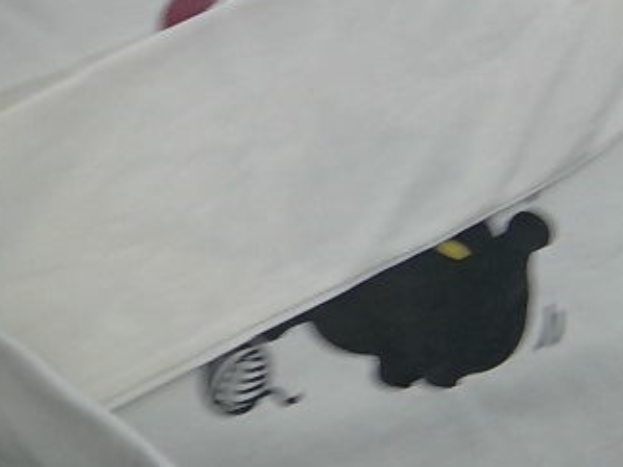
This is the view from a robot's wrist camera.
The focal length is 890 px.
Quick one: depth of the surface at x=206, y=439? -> 30.8cm
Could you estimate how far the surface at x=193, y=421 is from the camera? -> 30.6cm
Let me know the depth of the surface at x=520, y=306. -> 38.0cm
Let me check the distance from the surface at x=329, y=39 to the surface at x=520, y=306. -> 13.5cm
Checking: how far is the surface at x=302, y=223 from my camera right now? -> 33.2cm
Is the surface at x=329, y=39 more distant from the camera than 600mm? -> no
